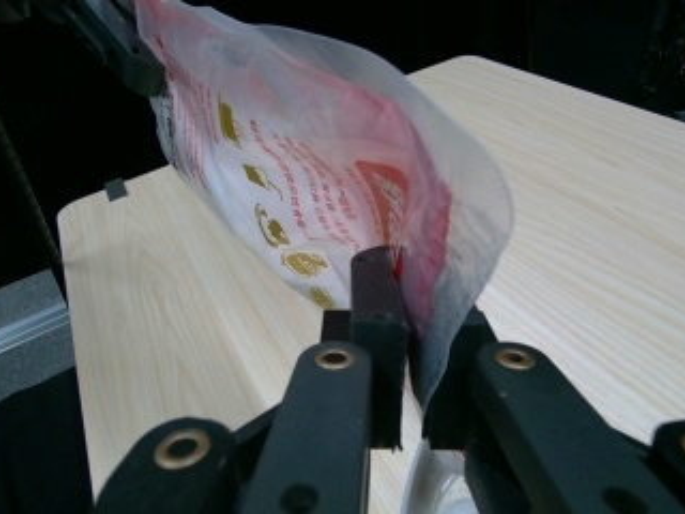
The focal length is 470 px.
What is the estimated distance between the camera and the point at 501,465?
6.6 cm

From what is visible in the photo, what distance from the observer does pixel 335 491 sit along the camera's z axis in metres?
0.047

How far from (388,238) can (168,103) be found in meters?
0.132

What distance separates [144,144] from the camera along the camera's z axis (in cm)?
118.2

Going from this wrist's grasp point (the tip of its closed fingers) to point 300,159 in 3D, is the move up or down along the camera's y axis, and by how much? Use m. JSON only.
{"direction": "up", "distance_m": 0.035}

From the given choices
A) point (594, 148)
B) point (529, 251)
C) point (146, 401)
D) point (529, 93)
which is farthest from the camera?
point (529, 93)

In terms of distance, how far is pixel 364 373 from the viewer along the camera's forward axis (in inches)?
2.66

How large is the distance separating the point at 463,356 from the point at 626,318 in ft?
0.919

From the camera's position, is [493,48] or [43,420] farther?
[493,48]

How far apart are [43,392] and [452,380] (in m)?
0.460

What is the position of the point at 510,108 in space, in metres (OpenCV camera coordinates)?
(0.199, -0.177, 0.544)

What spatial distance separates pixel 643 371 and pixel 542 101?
377mm

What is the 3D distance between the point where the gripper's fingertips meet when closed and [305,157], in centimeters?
4.8

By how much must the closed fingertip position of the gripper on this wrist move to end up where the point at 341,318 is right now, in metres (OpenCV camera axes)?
(-0.013, 0.006, -0.017)

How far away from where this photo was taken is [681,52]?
1581mm

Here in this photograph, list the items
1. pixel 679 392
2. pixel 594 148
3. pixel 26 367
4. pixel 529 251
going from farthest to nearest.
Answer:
pixel 26 367 → pixel 594 148 → pixel 529 251 → pixel 679 392

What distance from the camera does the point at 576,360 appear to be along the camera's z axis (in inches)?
11.17

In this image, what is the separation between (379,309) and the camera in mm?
81

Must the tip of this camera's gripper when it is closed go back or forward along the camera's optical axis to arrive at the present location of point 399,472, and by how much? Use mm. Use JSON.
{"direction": "forward", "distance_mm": 140}

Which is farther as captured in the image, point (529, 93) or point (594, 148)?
point (529, 93)

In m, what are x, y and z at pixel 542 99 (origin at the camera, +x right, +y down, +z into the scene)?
(0.240, -0.188, 0.547)

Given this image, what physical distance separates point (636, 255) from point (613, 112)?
238mm

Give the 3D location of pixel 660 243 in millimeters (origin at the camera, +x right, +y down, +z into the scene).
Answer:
(243, -11, 346)

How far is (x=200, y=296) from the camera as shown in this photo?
383 millimetres

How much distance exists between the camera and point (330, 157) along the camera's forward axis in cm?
12.2

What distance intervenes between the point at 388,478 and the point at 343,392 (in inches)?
8.43
